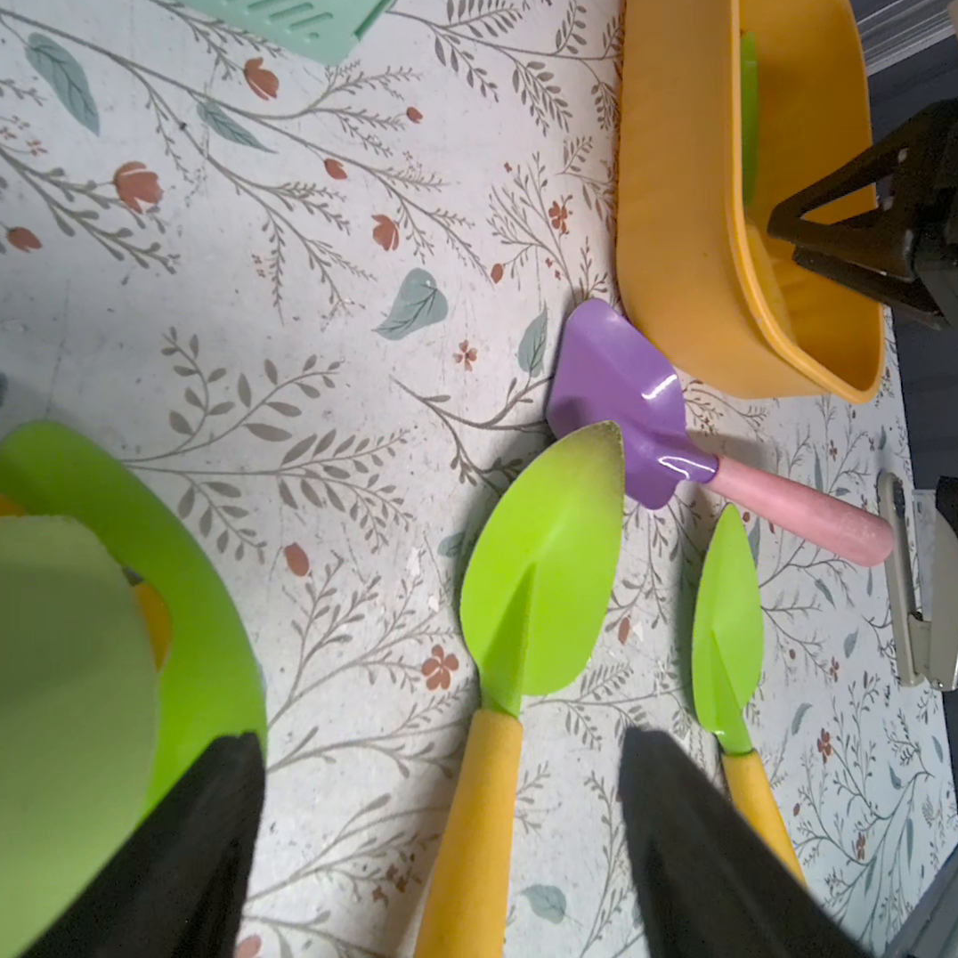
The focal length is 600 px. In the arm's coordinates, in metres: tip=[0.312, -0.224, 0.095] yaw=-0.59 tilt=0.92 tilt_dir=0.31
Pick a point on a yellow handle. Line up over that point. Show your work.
Yellow handle: at (484, 866)
Where the gripper would land: (270, 695)
Gap right in the picture ≈ 0.065 m
Gap up in the picture ≈ -0.050 m
Picture right, in the arm's axes = (cos(yaw), sin(yaw)) = (cos(-0.59), sin(-0.59)) = (0.831, -0.556)
Picture up, in the arm's axes = (-sin(yaw), cos(yaw)) = (0.556, 0.831)
Move = gap right × picture right + gap up × picture up = 0.065 × (0.831, -0.556) + (-0.050) × (0.556, 0.831) = (0.026, -0.078) m
Target = tip + move = (0.312, -0.224) + (0.026, -0.078) = (0.338, -0.302) m
Distance to move = √(0.026² + (-0.078)²) = 0.082 m
Already lined up (within 0.02 m)? 0.082 ≥ 0.02, so no
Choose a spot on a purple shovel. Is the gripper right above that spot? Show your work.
Purple shovel: at (615, 377)
Where the gripper would land: (270, 695)
Gap right in the picture ≈ 0.159 m
Gap up in the picture ≈ 0.102 m
Picture right, in the arm's axes = (cos(yaw), sin(yaw)) = (cos(-0.59), sin(-0.59)) = (0.831, -0.556)
Picture up, in the arm's axes = (-sin(yaw), cos(yaw)) = (0.556, 0.831)
Move = gap right × picture right + gap up × picture up = 0.159 × (0.831, -0.556) + 0.102 × (0.556, 0.831) = (0.189, -0.004) m
Target = tip + move = (0.312, -0.224) + (0.189, -0.004) = (0.501, -0.228) m
Distance to move = √(0.189² + (-0.004)²) = 0.189 m
Lined up (within 0.02 m)? 0.189 ≥ 0.02, so no
